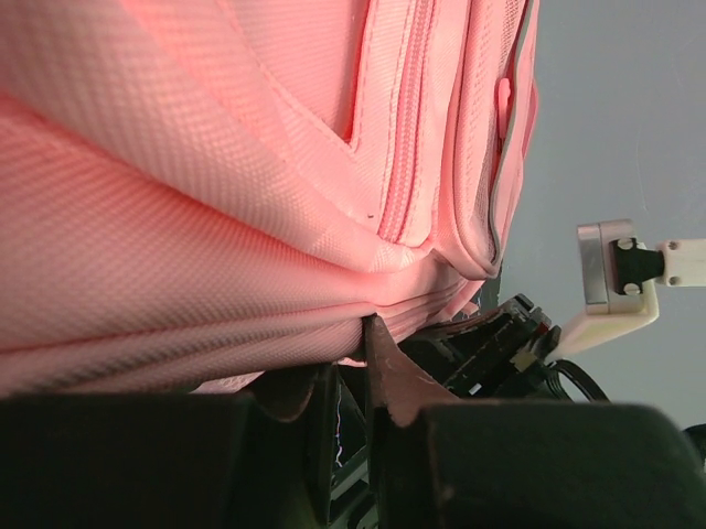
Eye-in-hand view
Query: The point at x=592, y=355 vs the bag at pixel x=221, y=165: is the first one farther from the camera?
Result: yes
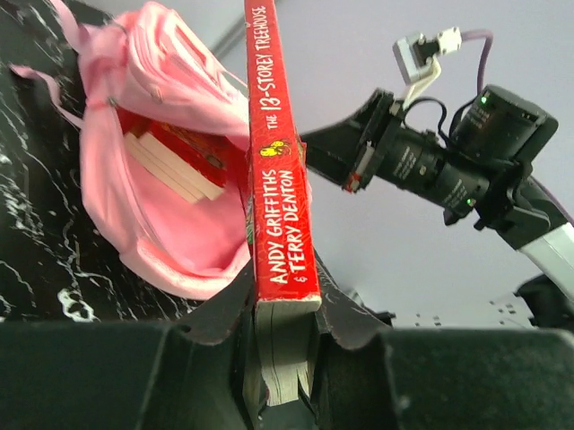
Query: The point at x=204, y=329 vs the book at pixel x=278, y=134: is the first one farther from the camera?
Result: no
